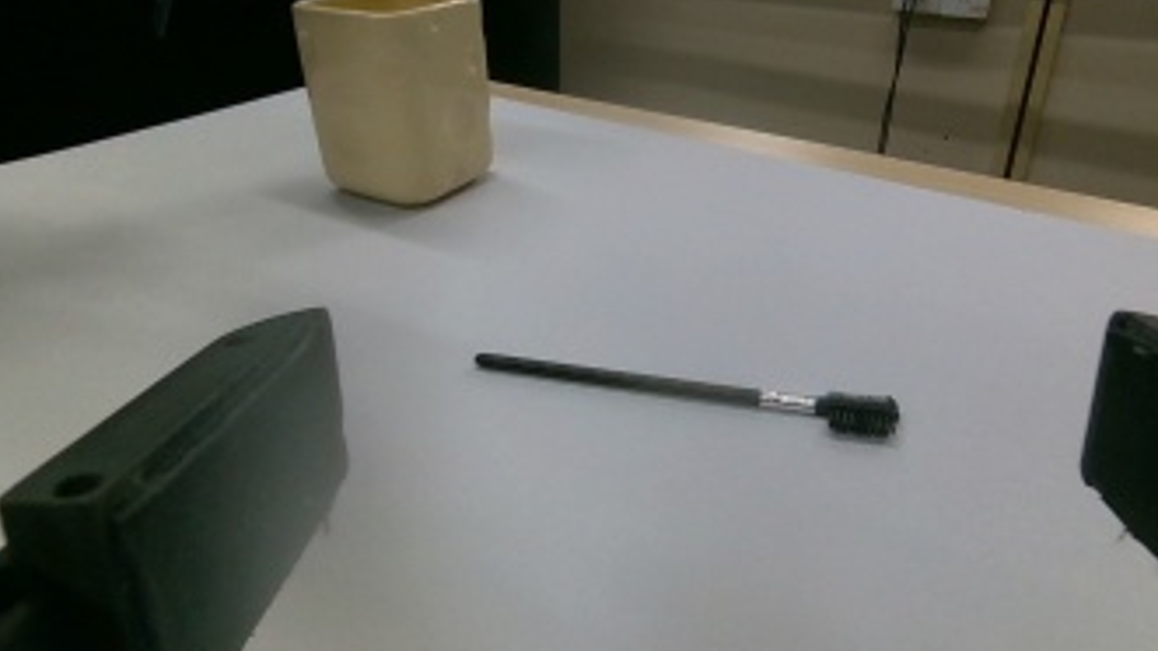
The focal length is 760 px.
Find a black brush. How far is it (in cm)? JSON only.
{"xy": [690, 390], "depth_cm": 28.8}
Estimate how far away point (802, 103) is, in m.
1.62
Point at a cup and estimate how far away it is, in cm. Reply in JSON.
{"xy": [393, 89], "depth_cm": 40.1}
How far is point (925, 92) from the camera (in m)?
1.49
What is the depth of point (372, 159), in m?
0.43
